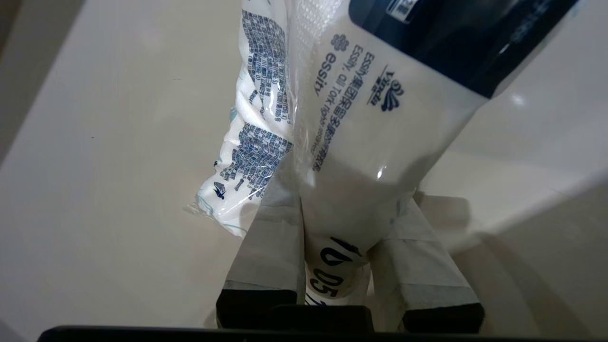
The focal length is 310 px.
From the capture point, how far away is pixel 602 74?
0.131 meters

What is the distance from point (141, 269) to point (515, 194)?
24.9 cm

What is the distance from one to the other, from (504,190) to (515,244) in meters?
0.028

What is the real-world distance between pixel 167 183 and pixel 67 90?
78mm

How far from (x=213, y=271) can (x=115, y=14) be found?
6.48 inches

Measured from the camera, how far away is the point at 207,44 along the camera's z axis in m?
0.156

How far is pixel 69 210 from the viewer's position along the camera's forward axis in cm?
22.1

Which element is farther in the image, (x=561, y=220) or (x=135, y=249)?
(x=135, y=249)

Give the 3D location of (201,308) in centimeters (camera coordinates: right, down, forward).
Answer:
(-7.7, 9.9, 23.2)

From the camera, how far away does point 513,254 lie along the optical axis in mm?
157

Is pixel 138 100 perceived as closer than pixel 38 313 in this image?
Yes

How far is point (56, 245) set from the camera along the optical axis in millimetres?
239

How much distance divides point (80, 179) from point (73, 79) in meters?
0.068

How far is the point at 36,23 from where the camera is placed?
0.166 m

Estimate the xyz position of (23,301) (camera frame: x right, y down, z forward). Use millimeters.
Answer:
(-253, 113, 277)

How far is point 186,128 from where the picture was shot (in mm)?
178

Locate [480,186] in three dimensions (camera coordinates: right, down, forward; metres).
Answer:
(0.093, 0.005, 0.160)

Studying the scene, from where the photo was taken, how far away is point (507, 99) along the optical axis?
0.141 m

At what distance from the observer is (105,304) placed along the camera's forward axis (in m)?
0.257

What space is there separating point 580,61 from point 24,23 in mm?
276

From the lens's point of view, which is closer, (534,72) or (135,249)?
(534,72)
